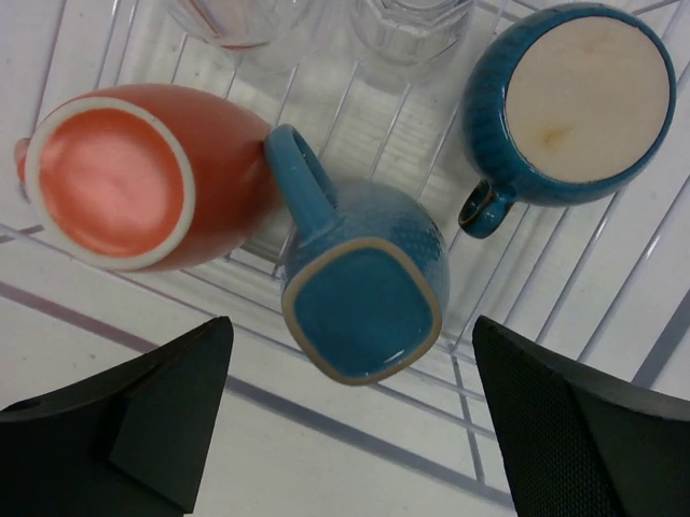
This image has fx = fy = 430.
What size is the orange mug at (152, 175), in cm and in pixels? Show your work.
Physical span ≈ 8.5 cm
Edges: (28, 197), (263, 157)
Span in pixels = √((263 - 28)² + (197 - 157)²) = 238 px
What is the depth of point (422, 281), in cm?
14.2
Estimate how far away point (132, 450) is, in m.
0.08
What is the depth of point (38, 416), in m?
0.06
